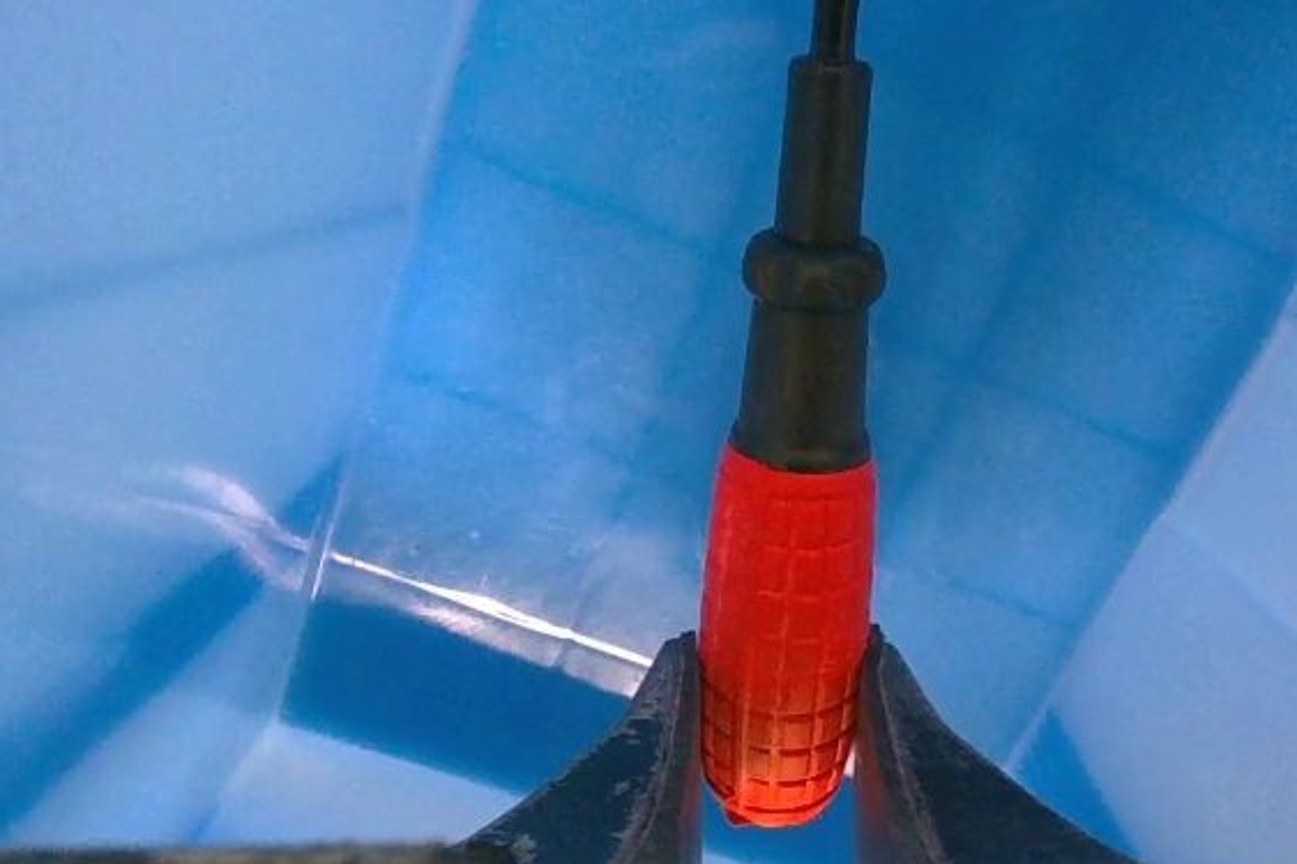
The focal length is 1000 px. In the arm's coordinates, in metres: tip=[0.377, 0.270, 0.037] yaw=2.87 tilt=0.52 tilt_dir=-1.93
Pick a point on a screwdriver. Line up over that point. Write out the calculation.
Screwdriver: at (789, 577)
Going straight down, the gripper lands at: (785, 665)
Error right in the picture ~ 0.000 m
Error up in the picture ~ 0.024 m
Picture right, in the arm's axes = (cos(yaw), sin(yaw)) = (cos(2.87), sin(2.87)) = (-0.963, 0.268)
Picture up, in the arm's axes = (-sin(yaw), cos(yaw)) = (-0.268, -0.963)
Move = error right * picture right + error up * picture up = 0.000 * (-0.963, 0.268) + 0.024 * (-0.268, -0.963) = (-0.006, -0.023) m
New position = tip + move = (0.377, 0.270) + (-0.006, -0.023) = (0.371, 0.247) m
Distance to move = sqrt((-0.006)**2 + (-0.023)**2) = 0.024 m
Lined up before the move (within 0.02 m)? 0.024 >= 0.02, so no
